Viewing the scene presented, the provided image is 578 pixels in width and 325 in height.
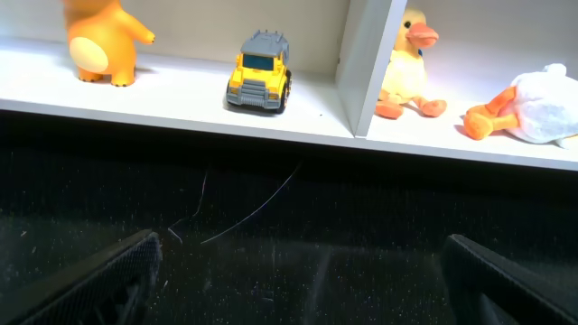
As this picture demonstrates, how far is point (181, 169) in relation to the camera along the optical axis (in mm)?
375

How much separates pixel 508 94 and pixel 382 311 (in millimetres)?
287

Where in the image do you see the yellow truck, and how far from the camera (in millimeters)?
[259,73], 300 millimeters

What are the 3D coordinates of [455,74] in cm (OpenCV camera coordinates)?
(24.0, -12.3, 40.3)

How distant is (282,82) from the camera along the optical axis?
11.84 inches

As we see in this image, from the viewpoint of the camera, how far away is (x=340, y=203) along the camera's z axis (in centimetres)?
35.7

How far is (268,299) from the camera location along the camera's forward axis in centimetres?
24.5

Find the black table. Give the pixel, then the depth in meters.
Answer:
(270, 217), 0.324 meters

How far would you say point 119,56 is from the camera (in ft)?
1.049

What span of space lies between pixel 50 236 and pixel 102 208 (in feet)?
0.164

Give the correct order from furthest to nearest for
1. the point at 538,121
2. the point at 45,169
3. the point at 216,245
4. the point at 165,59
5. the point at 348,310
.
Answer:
the point at 165,59, the point at 45,169, the point at 538,121, the point at 216,245, the point at 348,310

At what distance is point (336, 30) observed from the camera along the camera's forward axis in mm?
424

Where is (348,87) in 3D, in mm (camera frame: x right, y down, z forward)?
(80, -93, 357)

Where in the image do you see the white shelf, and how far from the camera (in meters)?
(181, 114), 0.296 meters

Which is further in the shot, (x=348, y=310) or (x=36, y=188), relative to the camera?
(x=36, y=188)

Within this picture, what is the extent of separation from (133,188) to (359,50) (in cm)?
30.0

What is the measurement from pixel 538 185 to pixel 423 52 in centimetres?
27.9

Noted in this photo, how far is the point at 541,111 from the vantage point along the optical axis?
30.3 centimetres

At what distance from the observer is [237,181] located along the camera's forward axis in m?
0.369

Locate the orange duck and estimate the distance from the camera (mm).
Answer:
(99,41), 303 mm

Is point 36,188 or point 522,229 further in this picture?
point 522,229
